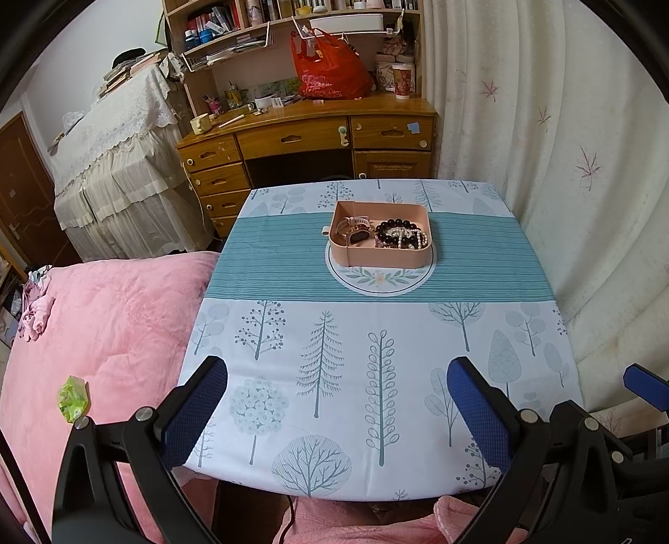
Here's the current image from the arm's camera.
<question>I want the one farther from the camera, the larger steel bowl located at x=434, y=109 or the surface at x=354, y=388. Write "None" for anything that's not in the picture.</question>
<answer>None</answer>
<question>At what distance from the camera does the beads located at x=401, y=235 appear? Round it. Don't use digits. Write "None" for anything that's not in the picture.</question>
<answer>forty-seven centimetres</answer>
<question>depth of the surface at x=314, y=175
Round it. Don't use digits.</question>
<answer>one hundred forty-one centimetres</answer>
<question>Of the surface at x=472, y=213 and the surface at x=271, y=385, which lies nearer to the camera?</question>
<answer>the surface at x=271, y=385</answer>
